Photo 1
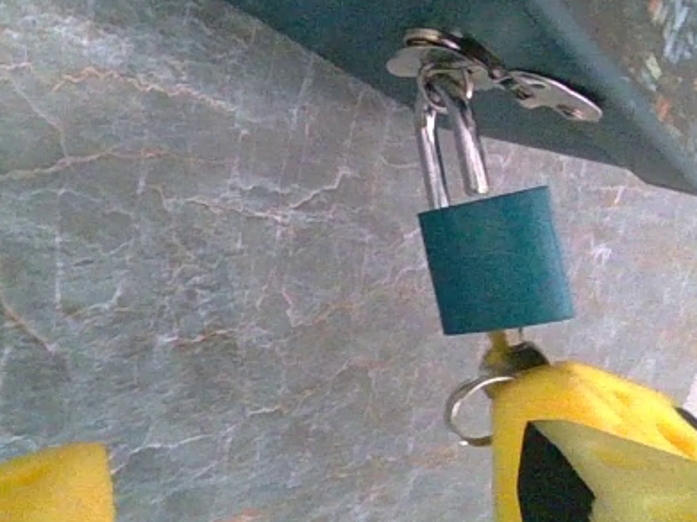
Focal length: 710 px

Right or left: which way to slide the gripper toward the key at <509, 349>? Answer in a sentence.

For the key at <509, 349>, it's right.

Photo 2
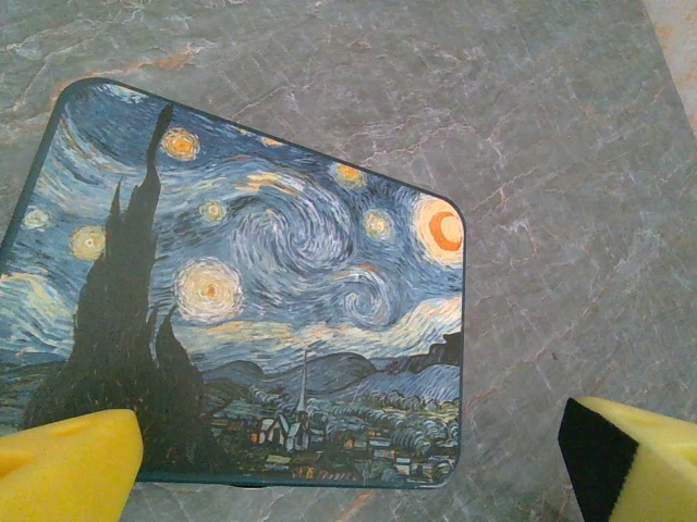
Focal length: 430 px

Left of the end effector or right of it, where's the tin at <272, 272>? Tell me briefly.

Easy: left.

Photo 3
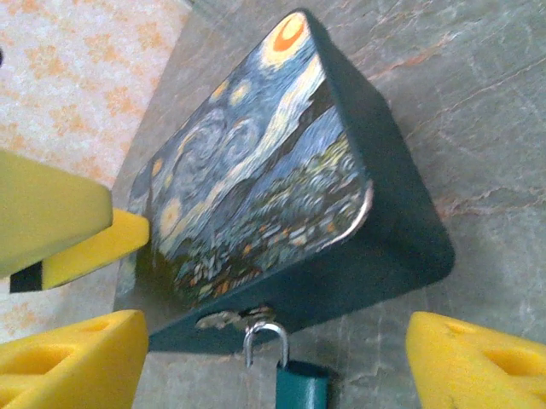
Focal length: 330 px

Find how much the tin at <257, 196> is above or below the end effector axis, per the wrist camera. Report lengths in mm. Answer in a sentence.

You need 17 millimeters up.

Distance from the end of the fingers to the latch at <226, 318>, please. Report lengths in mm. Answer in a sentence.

Distance is 51 millimeters.

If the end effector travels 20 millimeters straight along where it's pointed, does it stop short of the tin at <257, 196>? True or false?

true

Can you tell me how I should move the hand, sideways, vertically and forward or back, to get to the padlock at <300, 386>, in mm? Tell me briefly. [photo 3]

About 11 millimeters right, 70 millimeters down and 31 millimeters forward.

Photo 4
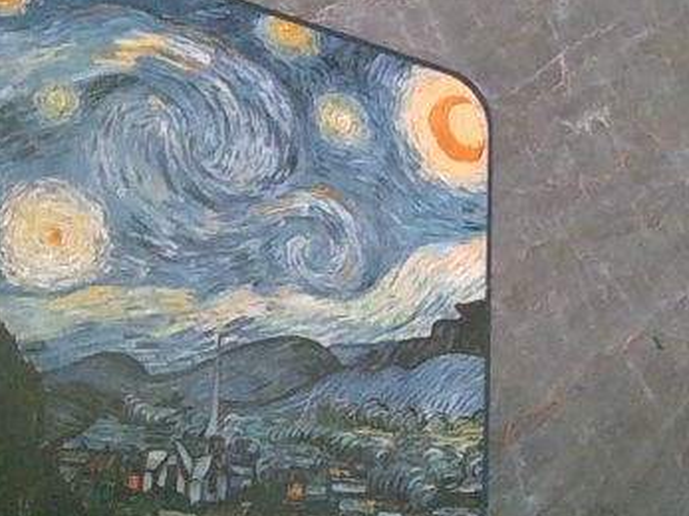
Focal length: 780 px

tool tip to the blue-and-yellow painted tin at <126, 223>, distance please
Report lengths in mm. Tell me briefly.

About 91 millimeters.

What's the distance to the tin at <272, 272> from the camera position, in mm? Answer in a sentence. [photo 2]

That's 160 millimeters.

